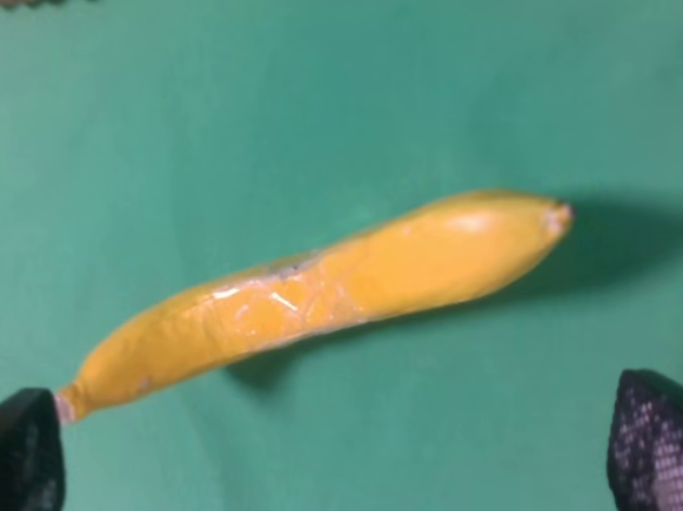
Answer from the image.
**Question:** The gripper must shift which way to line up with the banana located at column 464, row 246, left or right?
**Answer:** right

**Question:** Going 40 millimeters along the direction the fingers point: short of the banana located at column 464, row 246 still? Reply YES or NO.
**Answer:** YES

